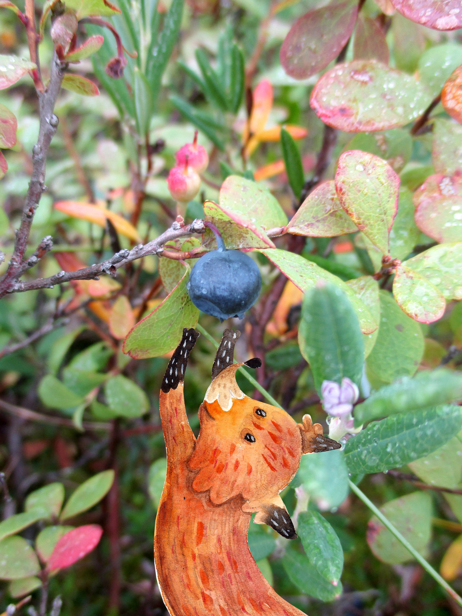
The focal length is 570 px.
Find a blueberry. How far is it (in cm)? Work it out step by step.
Location: (224, 283)
Edge pixels: (189, 294), (259, 273)
Size in the image = √((259 - 189)² + (294 - 273)²) = 73 px
Actual size ≈ 1.0 cm
Distance from the camera = focal length · actual size / size in the image = 570 · 1.0 / 73 = 7.8 cm
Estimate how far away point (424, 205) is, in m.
0.090
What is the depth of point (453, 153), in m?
0.096
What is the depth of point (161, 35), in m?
0.118
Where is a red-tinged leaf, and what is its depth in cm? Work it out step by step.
Location: (368, 96)
Edge pixels: (311, 95), (429, 98)
Size in the image = √((429 - 311)² + (98 - 95)²) = 118 px
Actual size ≈ 1.9 cm
Distance from the camera = focal length · actual size / size in the image = 570 · 1.9 / 118 = 9.2 cm
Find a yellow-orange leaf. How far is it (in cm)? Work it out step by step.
Location: (98, 217)
Edge pixels: (57, 202), (137, 232)
Size in the image = √((137 - 57)² + (232 - 202)²) = 85 px
Actual size ≈ 1.8 cm
Distance from the camera = focal length · actual size / size in the image = 570 · 1.8 / 85 = 12.1 cm
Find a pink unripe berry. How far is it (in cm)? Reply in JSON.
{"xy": [193, 156], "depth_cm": 10.0}
